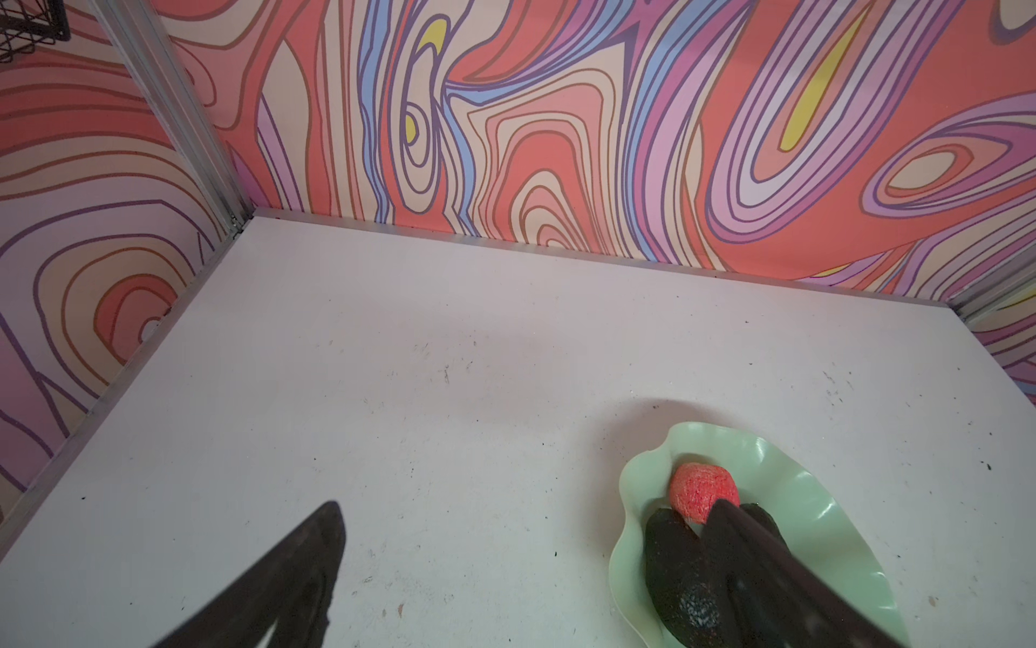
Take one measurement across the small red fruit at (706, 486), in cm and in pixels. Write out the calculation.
Physical size ≈ 5.6 cm
Opposite edges: (671, 504), (730, 475)
Size in the image = √((730 − 671)² + (504 − 475)²) = 66 px
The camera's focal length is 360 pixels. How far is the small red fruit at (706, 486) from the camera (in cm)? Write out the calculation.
Distance from the camera = focal length × physical size / size in the image = 360 × 5.6 / 66 = 30.5 cm
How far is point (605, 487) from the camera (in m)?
0.362
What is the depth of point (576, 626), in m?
0.295
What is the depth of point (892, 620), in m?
0.277
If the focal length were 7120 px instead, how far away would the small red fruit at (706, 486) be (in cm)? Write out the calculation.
Distance from the camera = focal length × physical size / size in the image = 7120 × 5.6 / 66 = 604.1 cm
